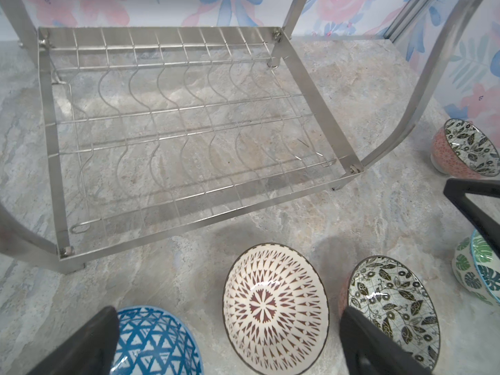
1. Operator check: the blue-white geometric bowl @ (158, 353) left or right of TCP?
The answer is left.
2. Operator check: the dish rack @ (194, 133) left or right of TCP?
The answer is left.
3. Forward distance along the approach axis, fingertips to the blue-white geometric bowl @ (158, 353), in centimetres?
Around 7.8 cm forward.
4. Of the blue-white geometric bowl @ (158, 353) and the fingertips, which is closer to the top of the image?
The fingertips are nearer the top of the image than the blue-white geometric bowl @ (158, 353).
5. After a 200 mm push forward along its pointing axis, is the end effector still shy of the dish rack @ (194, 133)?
Yes
